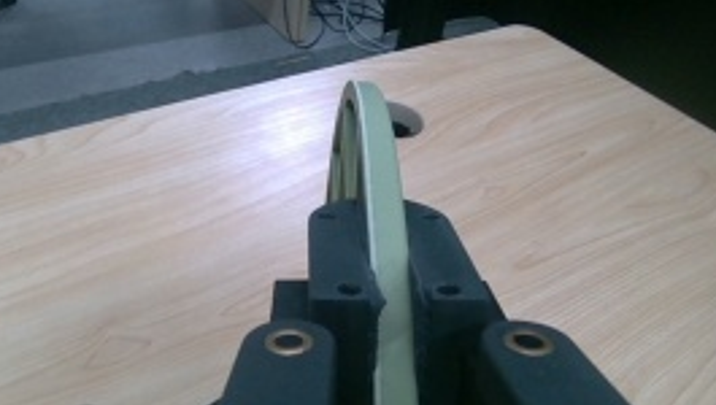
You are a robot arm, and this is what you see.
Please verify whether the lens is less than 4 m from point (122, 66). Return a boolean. true
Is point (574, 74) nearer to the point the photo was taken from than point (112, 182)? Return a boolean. false
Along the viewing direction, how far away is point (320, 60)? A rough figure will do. approx. 1.7 m
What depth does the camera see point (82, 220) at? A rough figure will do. approx. 0.3 m
